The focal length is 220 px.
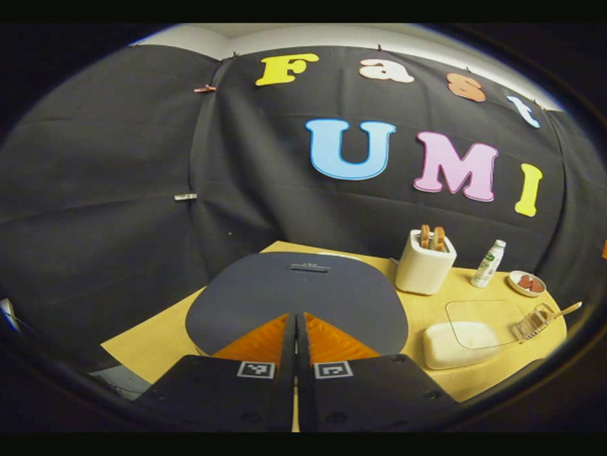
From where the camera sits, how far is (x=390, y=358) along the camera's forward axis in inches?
2.86

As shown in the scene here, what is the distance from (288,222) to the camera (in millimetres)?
879

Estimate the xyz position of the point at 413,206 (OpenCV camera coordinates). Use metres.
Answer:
(0.422, -0.092, 0.734)

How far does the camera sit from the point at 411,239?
59.0 centimetres

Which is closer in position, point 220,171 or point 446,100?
point 446,100

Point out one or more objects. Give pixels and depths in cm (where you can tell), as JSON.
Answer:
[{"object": "small bottle", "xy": [487, 263]}, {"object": "white toaster", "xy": [425, 268], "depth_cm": 49.6}, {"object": "chopstick holder", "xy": [533, 321]}, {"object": "clear rice container", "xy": [469, 328]}, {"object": "rice cooker", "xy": [299, 298], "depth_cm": 19.3}, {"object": "wooden spoon", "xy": [566, 311]}]

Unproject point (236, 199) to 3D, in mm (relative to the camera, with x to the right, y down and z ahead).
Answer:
(-313, -150, 944)

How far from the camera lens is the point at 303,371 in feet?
0.253

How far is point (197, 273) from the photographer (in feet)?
3.521

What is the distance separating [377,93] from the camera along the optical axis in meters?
0.635

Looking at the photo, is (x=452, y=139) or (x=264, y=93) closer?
(x=452, y=139)

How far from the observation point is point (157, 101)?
23.72 inches

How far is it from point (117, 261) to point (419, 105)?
1413mm

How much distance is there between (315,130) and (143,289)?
110.4 centimetres

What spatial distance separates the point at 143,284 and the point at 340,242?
0.927 meters

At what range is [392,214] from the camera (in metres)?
0.767

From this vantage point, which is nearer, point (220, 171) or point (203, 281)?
point (220, 171)

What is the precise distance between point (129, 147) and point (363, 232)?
1035mm
